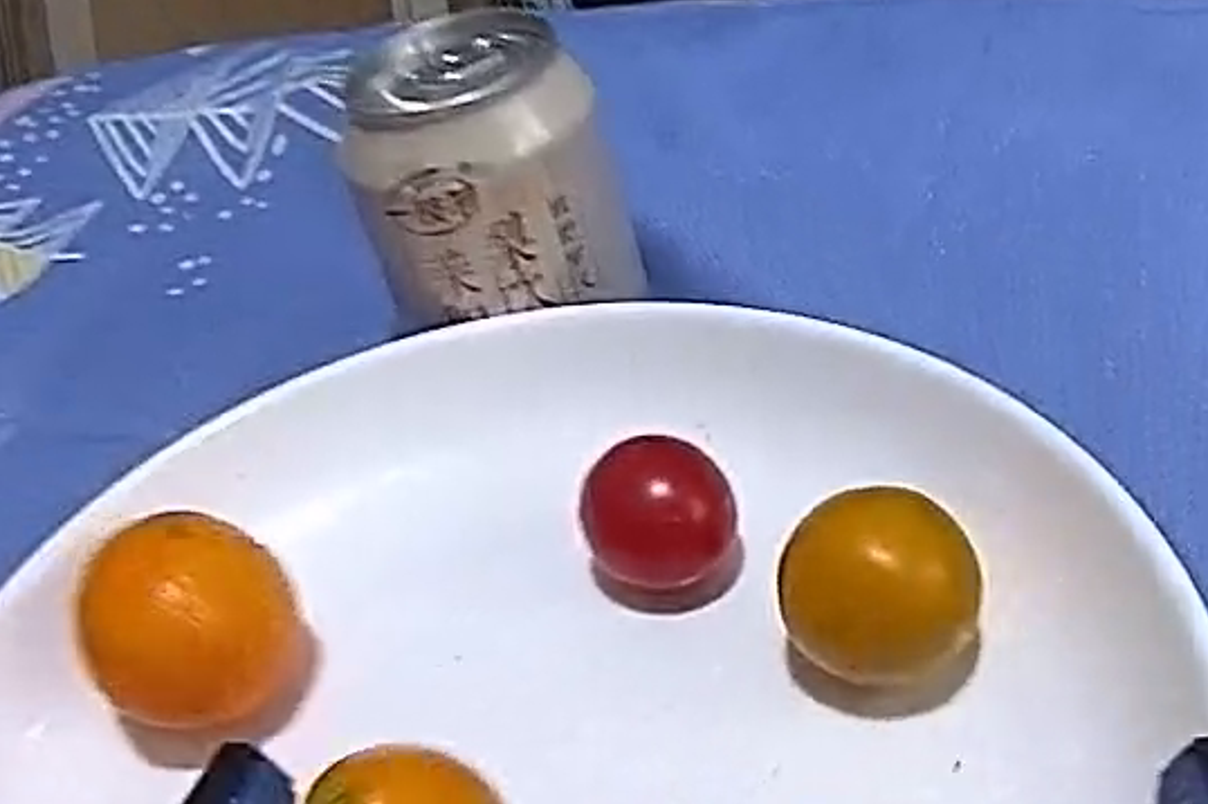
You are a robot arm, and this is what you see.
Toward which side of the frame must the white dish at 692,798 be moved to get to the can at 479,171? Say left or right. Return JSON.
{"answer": "left"}

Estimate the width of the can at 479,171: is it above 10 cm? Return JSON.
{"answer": false}

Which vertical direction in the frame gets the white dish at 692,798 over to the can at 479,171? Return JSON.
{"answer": "up"}

